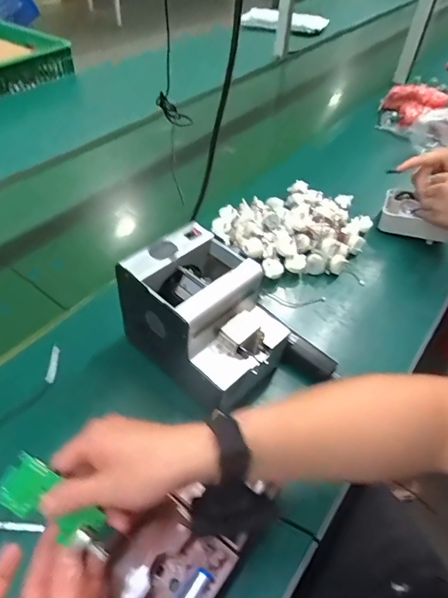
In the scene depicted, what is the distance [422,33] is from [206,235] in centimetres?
246.3

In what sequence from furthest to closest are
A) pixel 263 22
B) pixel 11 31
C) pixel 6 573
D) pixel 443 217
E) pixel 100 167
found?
pixel 263 22 → pixel 11 31 → pixel 100 167 → pixel 443 217 → pixel 6 573

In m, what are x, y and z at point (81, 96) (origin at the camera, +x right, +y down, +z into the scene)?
(-0.500, -0.705, 1.393)

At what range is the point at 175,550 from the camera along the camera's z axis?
0.37 m

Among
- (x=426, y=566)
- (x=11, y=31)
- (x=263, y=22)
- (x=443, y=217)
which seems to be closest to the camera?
(x=426, y=566)

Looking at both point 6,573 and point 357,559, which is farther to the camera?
point 357,559

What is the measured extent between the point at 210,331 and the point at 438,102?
3.441 feet

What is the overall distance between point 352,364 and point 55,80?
4.255ft

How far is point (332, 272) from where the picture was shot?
2.239 ft

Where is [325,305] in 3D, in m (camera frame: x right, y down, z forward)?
(0.160, 0.011, 0.642)

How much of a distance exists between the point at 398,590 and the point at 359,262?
1.623 ft

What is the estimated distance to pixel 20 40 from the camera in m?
1.41

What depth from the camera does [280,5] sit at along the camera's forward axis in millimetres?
1438

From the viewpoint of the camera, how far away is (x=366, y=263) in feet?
2.42

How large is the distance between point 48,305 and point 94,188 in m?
0.71

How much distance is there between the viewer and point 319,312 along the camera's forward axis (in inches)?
24.92

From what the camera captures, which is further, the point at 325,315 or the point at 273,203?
the point at 273,203

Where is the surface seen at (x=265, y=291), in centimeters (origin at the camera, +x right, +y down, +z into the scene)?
(6.7, -1.2, 64.8)

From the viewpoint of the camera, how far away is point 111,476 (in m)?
0.29

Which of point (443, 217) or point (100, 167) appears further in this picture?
point (100, 167)

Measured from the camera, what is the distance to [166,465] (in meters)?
0.29

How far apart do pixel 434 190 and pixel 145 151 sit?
2.566 feet

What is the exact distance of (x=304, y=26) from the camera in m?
1.69
